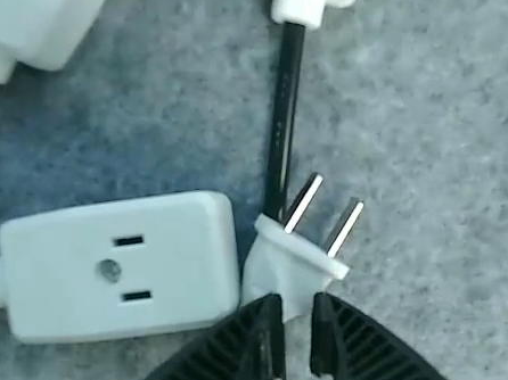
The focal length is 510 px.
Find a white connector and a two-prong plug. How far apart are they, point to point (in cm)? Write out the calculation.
White connector: at (134, 267), depth ≈ 13.6 cm
Two-prong plug: at (287, 265), depth ≈ 13.7 cm
Gap in the image plane ≈ 4.0 cm
Depth gap = 13.7 − 13.6 = 0.1 cm
Straight-line distance = √(gap in the image plane² + depth gap²) = √(4.0² + 0.1²) = 4.0 cm
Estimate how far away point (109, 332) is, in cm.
13.8
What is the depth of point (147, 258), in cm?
13.6
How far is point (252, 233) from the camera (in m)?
0.153
